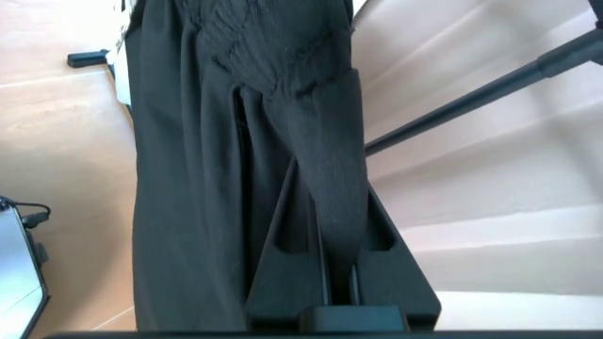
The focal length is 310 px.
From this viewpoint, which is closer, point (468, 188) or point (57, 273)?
point (468, 188)

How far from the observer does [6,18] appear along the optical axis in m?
0.988

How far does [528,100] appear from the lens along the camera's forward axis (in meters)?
0.504

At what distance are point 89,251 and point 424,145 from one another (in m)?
1.027

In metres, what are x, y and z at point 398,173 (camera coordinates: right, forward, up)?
(0.240, 0.761, -0.011)

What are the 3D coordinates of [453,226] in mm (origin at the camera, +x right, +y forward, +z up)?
(314, 628, -119)

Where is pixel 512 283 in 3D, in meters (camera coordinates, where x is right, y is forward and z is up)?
(0.400, 0.574, -0.219)

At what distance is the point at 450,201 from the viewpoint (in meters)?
0.623

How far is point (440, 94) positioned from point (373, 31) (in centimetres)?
18.8

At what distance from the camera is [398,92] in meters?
0.648

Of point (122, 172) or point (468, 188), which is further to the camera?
point (122, 172)

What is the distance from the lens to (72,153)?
98.7cm

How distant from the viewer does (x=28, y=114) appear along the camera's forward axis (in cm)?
94.9

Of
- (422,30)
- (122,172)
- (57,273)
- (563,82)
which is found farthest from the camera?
(122,172)

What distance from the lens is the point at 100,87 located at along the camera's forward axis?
1098 mm

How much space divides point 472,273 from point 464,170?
22.2cm

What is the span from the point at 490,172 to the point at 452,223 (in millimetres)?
130

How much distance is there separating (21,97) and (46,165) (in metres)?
0.238

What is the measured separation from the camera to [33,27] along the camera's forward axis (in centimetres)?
102.8

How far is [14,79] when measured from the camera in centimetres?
95.4

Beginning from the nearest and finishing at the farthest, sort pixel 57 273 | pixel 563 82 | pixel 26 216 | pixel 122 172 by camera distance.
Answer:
pixel 563 82
pixel 26 216
pixel 57 273
pixel 122 172

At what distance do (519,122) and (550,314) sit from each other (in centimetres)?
34.8

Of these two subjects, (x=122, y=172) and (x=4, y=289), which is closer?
(x=4, y=289)
